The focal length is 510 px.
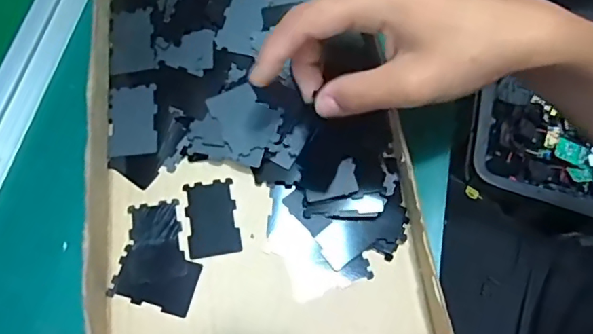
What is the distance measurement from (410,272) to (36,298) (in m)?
0.242

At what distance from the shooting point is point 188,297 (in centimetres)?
32.2

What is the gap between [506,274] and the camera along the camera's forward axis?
512 mm

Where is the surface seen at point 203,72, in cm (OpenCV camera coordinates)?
(-6.8, -6.9, 37.6)

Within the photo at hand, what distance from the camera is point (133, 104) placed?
36.6 cm

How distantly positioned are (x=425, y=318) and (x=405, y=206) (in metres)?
0.075

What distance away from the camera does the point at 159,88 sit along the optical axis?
369mm

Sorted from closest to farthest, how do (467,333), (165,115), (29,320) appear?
(29,320) < (165,115) < (467,333)

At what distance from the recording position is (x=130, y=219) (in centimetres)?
34.0

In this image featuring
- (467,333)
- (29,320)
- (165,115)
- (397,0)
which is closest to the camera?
(397,0)

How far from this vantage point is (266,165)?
0.355 meters

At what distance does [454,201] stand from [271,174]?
26.9 centimetres

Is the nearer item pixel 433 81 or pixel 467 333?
pixel 433 81

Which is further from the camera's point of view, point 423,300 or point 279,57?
point 423,300

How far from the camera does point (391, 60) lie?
288 mm

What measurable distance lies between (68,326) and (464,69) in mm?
283

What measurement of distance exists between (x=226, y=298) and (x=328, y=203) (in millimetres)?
89

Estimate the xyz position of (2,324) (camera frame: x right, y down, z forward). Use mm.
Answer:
(-183, 98, 319)

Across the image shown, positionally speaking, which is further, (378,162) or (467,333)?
(467,333)

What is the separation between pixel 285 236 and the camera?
0.339 meters

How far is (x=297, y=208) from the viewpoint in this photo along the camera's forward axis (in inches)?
13.63

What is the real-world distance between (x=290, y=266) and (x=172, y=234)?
3.14 inches

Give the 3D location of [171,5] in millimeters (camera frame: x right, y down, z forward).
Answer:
(-96, -123, 392)
